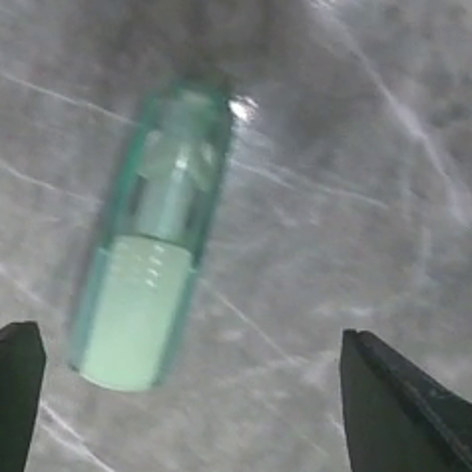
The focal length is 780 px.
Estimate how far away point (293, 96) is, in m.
0.177
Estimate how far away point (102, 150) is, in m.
0.183
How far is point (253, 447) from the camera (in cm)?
24.2
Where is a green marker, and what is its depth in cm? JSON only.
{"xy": [136, 295], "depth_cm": 19.0}
